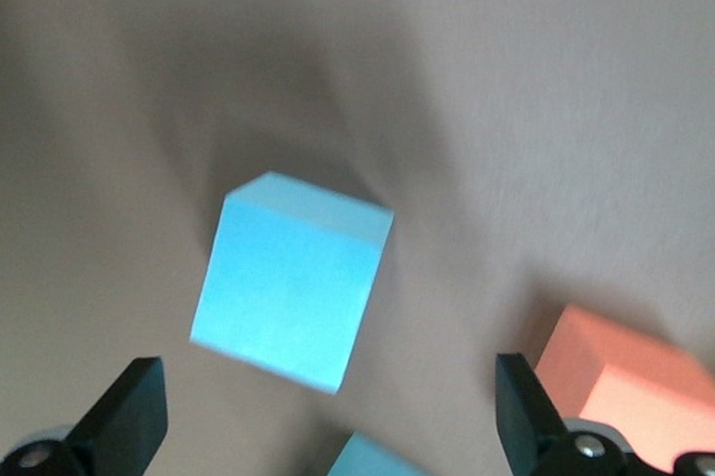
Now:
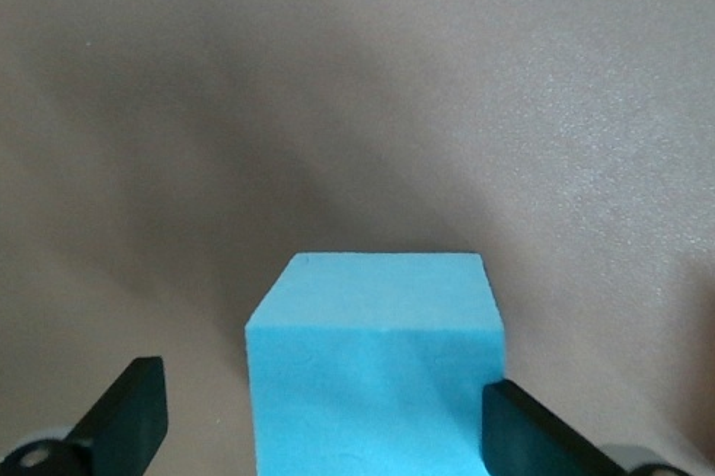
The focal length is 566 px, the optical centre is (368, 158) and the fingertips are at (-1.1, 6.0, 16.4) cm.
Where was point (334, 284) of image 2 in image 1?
[287, 197]
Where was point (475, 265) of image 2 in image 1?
[383, 215]
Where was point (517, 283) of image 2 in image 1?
[409, 239]
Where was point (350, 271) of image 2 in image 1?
[301, 193]
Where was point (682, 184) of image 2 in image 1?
[540, 207]
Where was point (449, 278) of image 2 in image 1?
[365, 218]
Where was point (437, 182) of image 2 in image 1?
[376, 154]
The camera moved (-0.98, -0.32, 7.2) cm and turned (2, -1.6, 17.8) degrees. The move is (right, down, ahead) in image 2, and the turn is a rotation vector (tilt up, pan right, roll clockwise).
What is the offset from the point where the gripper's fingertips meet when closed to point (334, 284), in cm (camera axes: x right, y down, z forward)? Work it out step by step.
In image 1: (287, 197)
Lens distortion: small
Corrected for the turn = (287, 197) rotated by (-2, 1.6, -17.8) degrees = (321, 237)
Disparity in y = 237 - 284 = -47 px
Pixels from centre = 237 - 158 = 79 px
Depth = (focal length × move down - pixels from centre × move ahead) / disparity = (566 × (-0.32) - 79 × 7.2) / (-47) = (-181.12 - 568.8) / (-47) = -749.92 / (-47) = 16.0 cm
Right of the camera = (x - centre x) × depth / focal length = (334 - 368) × 16.0 / 566 = -1.0 cm
Down from the camera = (y - centre y) × depth / focal length = (284 - 158) × 16.0 / 566 = 3.6 cm
Offset = (right, down, depth) - fingertips = (-1.0, 3.6, 16.0) - (-1.1, 6.0, 16.4) = (0.1, -2.4, -0.4) cm
If I closed now, would that point be between the fingertips? no
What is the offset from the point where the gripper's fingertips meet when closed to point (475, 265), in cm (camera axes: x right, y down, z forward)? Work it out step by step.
In image 1: (383, 215)
Lens distortion: small
Corrected for the turn = (383, 215) rotated by (-2, 1.6, -17.8) degrees = (419, 225)
Disparity in x = 419 - 475 = -56 px
Pixels from centre = 419 - 368 = 51 px
Depth = (focal length × move right - pixels from centre × move ahead) / disparity = (566 × (-0.98) - 51 × 7.2) / (-56) = (-554.68 - 367.2) / (-56) = -921.88 / (-56) = 16.5 cm
Right of the camera = (x - centre x) × depth / focal length = (475 - 368) × 16.5 / 566 = 3.1 cm
Down from the camera = (y - centre y) × depth / focal length = (265 - 158) × 16.5 / 566 = 3.1 cm
Offset = (right, down, depth) - fingertips = (3.1, 3.1, 16.5) - (-1.1, 6.0, 16.4) = (4.2, -2.9, 0.1) cm
If I closed now, would that point be between the fingertips? no
